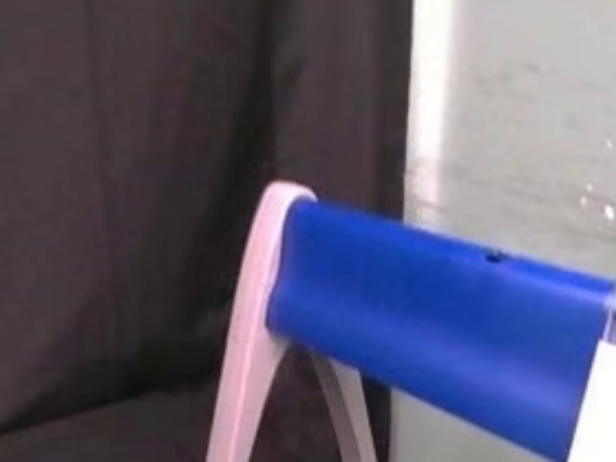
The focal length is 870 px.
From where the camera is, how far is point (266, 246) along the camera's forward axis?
452 mm

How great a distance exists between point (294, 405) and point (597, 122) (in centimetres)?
41.9

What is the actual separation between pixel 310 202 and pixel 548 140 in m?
0.44

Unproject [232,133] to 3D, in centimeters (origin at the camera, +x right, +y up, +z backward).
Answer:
(-6.9, 8.7, -80.4)

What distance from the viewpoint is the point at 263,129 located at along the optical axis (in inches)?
32.41

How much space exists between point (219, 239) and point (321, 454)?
0.26 metres

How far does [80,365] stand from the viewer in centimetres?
78.2

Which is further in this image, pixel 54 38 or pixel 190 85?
pixel 190 85

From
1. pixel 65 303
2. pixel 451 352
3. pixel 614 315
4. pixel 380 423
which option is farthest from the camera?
pixel 380 423

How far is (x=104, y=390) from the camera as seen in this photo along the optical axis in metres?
0.80

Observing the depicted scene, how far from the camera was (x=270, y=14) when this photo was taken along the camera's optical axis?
0.79 meters

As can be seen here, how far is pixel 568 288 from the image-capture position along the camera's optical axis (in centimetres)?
32.8

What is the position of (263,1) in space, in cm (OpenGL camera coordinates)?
(-4.0, 20.2, -78.8)

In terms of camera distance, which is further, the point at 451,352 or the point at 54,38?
the point at 54,38

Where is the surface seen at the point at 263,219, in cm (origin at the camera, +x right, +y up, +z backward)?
(-2.3, 0.5, -45.6)

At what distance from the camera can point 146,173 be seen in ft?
2.52

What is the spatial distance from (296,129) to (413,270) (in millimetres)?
475

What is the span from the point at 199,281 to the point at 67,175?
167 millimetres

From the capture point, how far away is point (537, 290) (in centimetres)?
33.7

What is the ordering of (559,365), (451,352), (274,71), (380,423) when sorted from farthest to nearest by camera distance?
(380,423), (274,71), (451,352), (559,365)

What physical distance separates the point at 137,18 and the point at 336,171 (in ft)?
0.83

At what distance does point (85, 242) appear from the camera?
753 millimetres

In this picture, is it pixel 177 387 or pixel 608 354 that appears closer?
pixel 608 354
